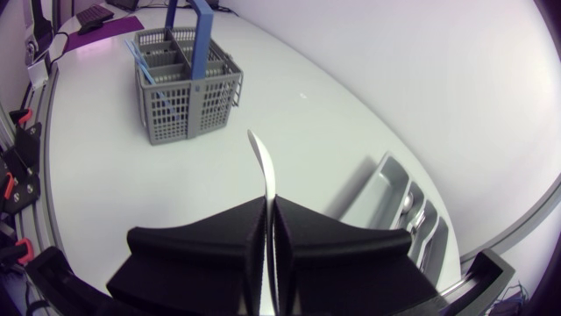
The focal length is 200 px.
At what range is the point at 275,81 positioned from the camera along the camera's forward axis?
1.775 feet

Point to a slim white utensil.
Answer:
(262, 162)

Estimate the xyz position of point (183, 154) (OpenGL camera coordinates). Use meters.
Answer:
(-0.142, -0.010, -0.297)

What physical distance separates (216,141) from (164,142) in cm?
9.0

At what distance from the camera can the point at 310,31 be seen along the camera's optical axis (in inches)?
28.02

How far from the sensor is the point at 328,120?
50.3cm

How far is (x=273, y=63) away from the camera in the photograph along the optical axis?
0.62 m

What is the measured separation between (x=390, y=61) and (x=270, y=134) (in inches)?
20.53

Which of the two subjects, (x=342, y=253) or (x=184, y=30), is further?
(x=184, y=30)

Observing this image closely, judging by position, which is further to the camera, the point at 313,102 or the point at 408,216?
the point at 313,102

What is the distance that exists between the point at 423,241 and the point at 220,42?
83.0cm

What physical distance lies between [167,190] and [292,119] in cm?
30.5

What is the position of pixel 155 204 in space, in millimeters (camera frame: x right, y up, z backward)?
(-159, -77, -231)

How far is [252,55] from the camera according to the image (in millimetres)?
607

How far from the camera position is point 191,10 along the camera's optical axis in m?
0.81

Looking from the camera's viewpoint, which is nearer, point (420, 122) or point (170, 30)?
point (170, 30)

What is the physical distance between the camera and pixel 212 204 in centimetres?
26.3

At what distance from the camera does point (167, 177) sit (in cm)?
26.2
